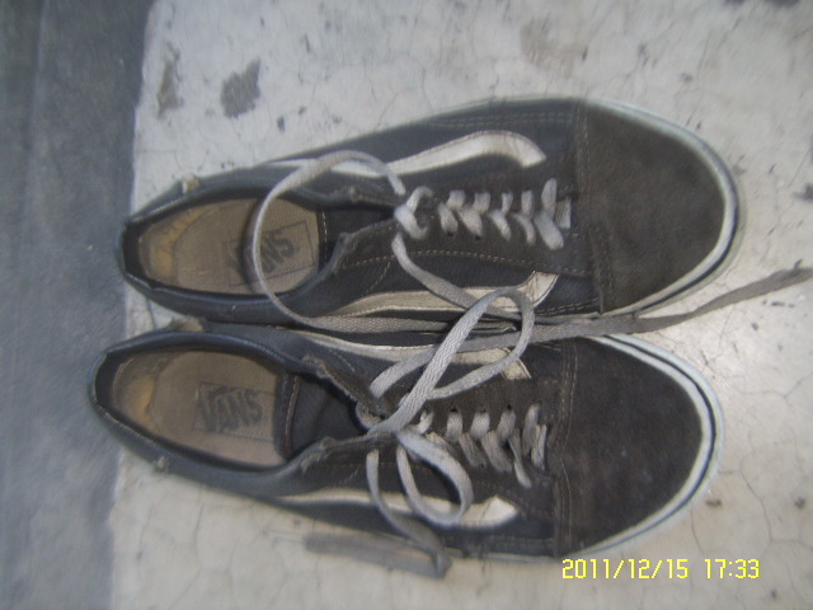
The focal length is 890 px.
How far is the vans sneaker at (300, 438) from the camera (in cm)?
40.1
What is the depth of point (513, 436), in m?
0.351
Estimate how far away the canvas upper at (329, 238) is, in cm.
40.2
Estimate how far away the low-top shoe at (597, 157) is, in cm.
40.2
